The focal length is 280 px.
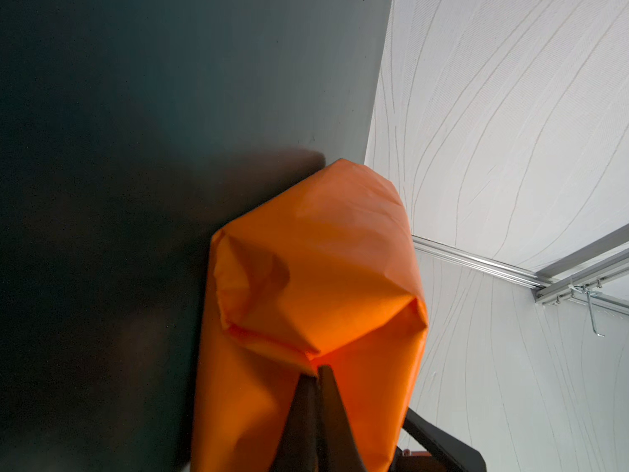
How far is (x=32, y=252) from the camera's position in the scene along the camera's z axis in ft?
0.163

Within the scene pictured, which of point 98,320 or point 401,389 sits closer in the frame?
point 98,320

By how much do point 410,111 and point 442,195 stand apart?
22.7 centimetres

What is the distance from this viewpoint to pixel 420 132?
573mm

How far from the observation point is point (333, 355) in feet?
0.310

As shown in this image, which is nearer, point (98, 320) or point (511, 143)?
point (98, 320)

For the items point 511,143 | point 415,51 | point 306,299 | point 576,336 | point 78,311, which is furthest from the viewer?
point 576,336

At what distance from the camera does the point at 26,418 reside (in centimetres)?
5.7

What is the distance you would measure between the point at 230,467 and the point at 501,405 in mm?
805

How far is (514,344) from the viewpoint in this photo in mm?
740

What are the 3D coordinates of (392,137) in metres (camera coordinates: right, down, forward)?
(0.168, -0.199, 0.600)

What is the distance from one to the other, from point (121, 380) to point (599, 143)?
69.7cm

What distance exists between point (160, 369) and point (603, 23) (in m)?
0.595

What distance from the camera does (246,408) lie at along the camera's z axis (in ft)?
0.315

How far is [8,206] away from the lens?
0.044 metres

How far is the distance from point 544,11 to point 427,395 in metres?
0.724

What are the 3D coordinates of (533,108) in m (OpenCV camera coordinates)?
(0.371, -0.202, 0.470)

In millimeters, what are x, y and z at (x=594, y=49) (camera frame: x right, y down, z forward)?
(394, -245, 387)

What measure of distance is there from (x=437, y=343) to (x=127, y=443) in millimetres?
788

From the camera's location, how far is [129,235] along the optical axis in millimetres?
69

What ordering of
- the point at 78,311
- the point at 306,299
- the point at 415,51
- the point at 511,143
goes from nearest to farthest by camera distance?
the point at 78,311 → the point at 306,299 → the point at 415,51 → the point at 511,143

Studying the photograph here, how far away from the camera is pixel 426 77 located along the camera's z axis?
487 millimetres

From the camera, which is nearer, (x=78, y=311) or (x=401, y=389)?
(x=78, y=311)
